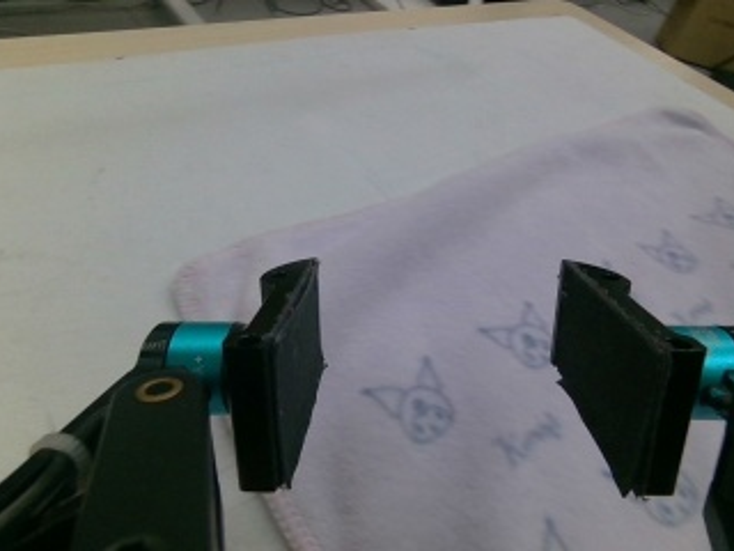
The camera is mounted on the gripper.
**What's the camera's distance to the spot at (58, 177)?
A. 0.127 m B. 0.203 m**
B

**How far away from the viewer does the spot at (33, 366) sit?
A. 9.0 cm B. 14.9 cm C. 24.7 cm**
B

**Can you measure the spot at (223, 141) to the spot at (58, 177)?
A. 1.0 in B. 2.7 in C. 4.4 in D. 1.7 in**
B

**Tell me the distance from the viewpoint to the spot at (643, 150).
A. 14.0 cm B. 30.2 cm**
B

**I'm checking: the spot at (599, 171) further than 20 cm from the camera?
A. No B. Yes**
B

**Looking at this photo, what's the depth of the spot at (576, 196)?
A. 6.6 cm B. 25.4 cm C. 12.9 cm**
B

